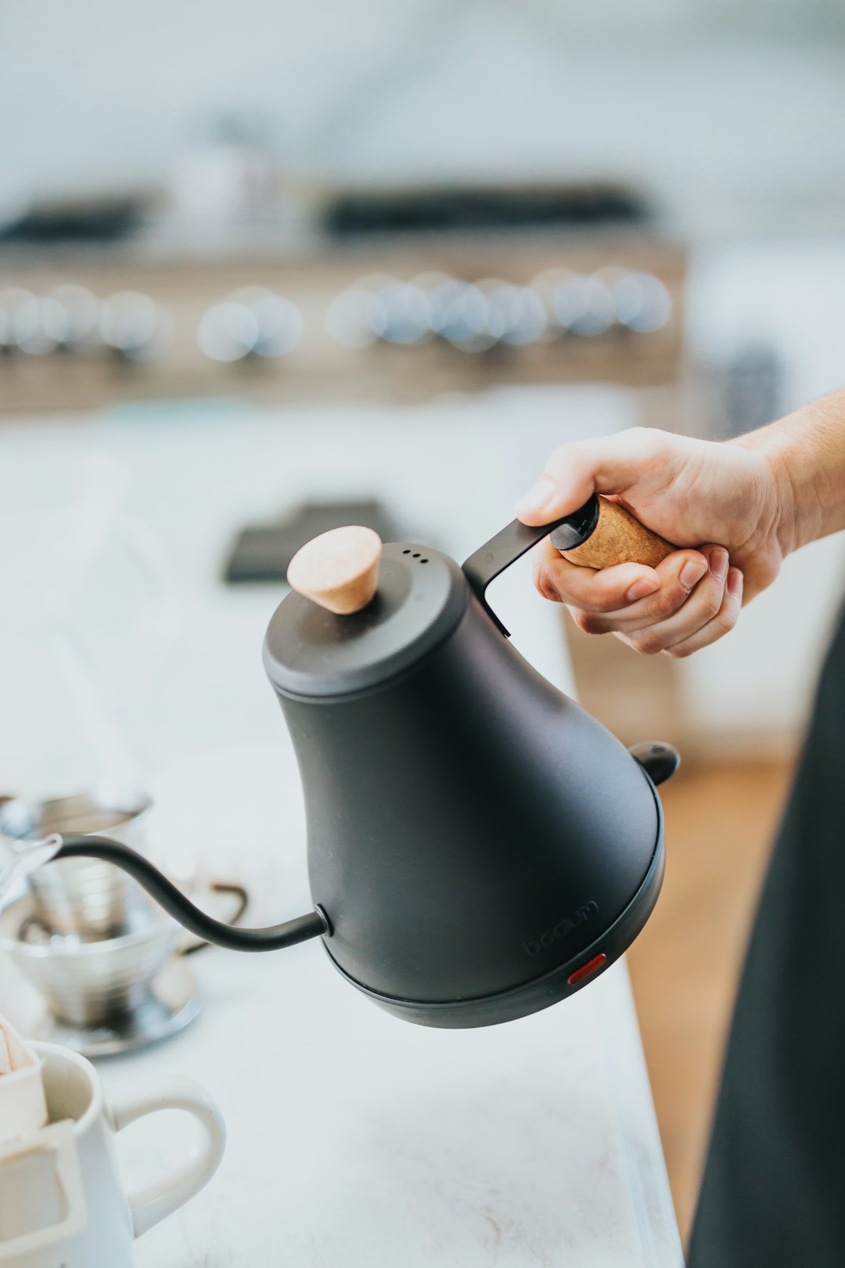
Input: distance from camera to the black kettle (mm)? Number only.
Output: 606
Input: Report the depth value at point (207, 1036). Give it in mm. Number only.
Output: 784
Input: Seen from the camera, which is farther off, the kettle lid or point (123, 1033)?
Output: point (123, 1033)
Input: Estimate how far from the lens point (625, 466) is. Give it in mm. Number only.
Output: 754
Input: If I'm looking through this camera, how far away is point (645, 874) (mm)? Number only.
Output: 644
